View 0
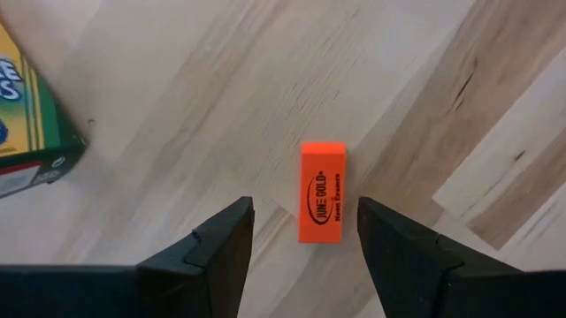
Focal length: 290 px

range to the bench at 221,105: 13.2 centimeters
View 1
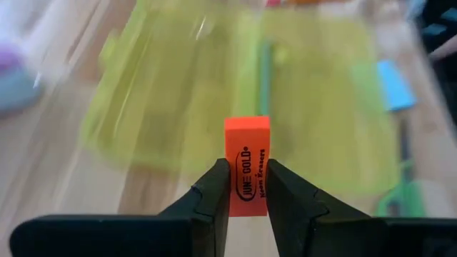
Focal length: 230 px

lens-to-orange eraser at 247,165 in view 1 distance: 10.0 centimeters
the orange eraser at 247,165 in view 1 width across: 1.6 centimeters
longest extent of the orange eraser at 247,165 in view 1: 4.6 centimeters
